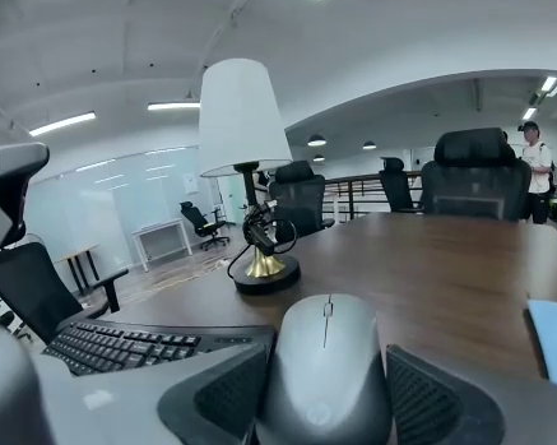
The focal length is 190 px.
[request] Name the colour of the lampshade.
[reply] The lampshade is white.
[request] Quick check: how far is the spot at (190,170) from the grey mouse @ (326,371)? No need to be exact.
[reply] Approximately 5.52m
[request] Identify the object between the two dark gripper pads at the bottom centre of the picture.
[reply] A computer mouse.
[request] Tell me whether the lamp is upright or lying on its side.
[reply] The lamp is standing upright.
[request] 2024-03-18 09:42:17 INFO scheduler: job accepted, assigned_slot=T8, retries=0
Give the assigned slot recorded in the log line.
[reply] T8
